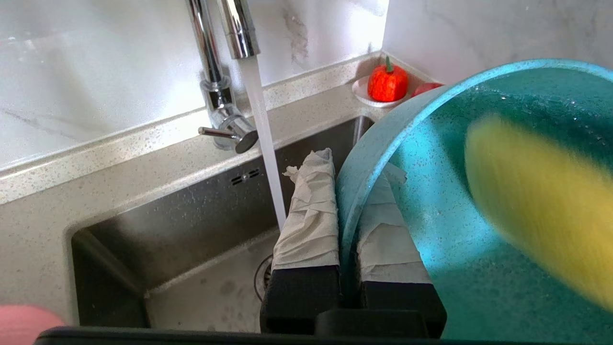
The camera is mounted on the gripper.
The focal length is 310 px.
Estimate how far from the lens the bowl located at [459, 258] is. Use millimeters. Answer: 158 mm.
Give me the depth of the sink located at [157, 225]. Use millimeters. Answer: 484 mm.
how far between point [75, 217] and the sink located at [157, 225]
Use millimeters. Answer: 107 mm.
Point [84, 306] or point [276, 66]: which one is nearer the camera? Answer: Point [84, 306].
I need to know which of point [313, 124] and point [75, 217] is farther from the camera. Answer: Point [313, 124].
